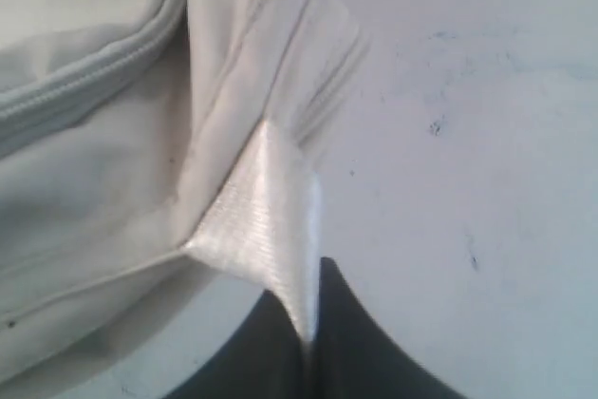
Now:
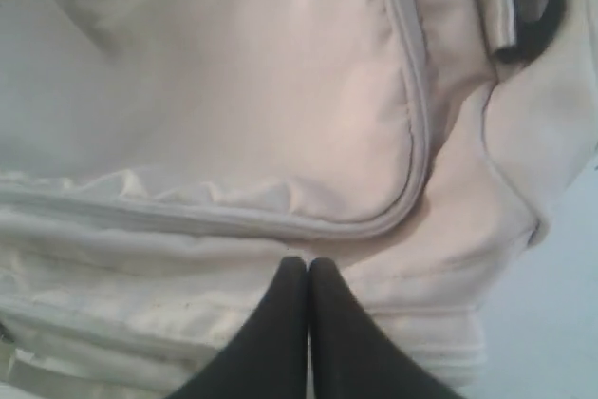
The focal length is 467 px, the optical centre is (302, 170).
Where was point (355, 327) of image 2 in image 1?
on the gripper
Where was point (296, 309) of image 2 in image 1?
on the gripper
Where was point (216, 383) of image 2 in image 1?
on the gripper
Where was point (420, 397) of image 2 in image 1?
on the gripper
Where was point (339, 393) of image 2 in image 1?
on the gripper
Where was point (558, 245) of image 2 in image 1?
out of view
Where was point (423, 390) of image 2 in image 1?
on the gripper
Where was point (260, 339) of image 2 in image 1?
on the gripper
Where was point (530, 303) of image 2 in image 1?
out of view
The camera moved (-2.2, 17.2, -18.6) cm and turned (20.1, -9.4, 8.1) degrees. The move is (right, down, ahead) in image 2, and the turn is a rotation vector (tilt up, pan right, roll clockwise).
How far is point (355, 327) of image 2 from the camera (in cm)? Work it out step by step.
Same point in image 1: it moves with the camera, so can't triangulate
Estimated depth ≈ 8.4 cm
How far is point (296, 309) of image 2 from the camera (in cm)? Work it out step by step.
Same point in image 1: it moves with the camera, so can't triangulate
Estimated depth ≈ 9.0 cm
